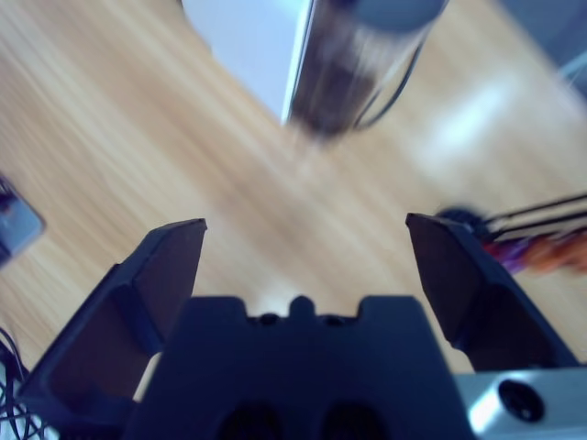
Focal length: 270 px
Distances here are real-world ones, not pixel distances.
the spot at (550,37) distance from the spot at (155,222) - 183.4 cm.
the spot at (155,222) camera depth - 30.6 cm.
depth at the spot at (540,226) - 25.1 cm.
farther from viewpoint the spot at (550,37) vs the spot at (88,174) - The spot at (550,37).
camera range to the spot at (88,232) - 29.3 cm.
deeper object, the spot at (290,368) vs the spot at (292,247) - The spot at (292,247).
distance between the spot at (290,368) and the spot at (88,174) - 35.7 cm.
